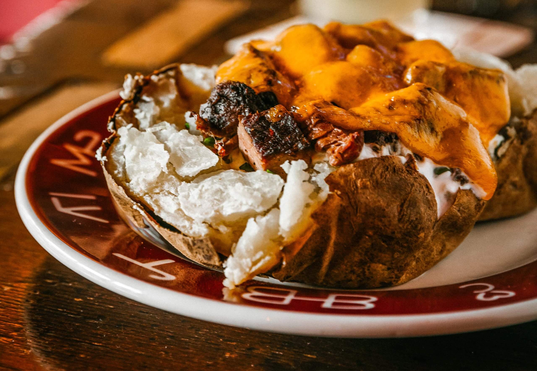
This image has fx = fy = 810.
Relative to the camera, the fluffy mashed potato interior located at 211,182 sits at a depth of 26.2 cm.
The camera is separated from the orange melted cheese located at 384,90 by 28.0 cm.
From the viewpoint of this photo, the charred beef piece located at 230,111 is 27.4 cm away.
Seen from the camera, the point at 87,179 lies further off than the brown potato skin located at 343,226 by about 6.2 cm.
The z-distance from the camera to the point at 371,83 is 28.0 cm.
In camera coordinates, the point at 284,147 has a depth of 25.9 cm.
From where the picture was taken, the point at 381,172 is about 25.9 cm away.
